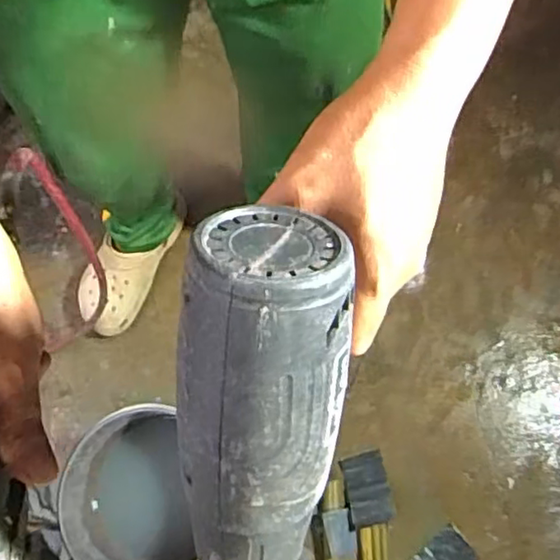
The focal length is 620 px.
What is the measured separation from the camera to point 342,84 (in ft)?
2.072

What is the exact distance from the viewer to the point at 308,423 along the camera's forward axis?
24.8cm

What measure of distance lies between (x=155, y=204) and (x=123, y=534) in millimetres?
465

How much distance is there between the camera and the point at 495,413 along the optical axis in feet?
3.503

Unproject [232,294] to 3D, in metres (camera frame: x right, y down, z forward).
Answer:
(-0.016, 0.005, 0.217)

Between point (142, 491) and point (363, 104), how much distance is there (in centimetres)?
79.2

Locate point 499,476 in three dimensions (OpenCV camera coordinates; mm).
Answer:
(370, 330, 1042)

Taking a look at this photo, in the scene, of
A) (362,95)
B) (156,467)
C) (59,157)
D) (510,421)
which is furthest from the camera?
(510,421)

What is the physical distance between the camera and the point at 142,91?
2.109 ft

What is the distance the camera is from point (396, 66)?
0.872ft

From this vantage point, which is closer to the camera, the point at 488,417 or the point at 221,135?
the point at 488,417

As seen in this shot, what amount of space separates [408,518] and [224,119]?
84.0cm

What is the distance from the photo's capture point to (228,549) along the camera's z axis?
0.299 metres

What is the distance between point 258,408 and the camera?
0.778 feet

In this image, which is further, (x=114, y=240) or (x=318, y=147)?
(x=114, y=240)

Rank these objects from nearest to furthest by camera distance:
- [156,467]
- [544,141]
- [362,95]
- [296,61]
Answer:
1. [362,95]
2. [296,61]
3. [156,467]
4. [544,141]

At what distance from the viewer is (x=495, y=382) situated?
107.8cm

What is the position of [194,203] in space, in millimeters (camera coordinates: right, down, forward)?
(-175, -160, 1303)

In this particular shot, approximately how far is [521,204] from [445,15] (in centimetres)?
99.2

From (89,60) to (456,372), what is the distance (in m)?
0.767

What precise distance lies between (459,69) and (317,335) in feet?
0.503

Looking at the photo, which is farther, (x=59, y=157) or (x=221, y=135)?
(x=221, y=135)

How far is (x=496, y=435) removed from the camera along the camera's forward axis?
106.0cm
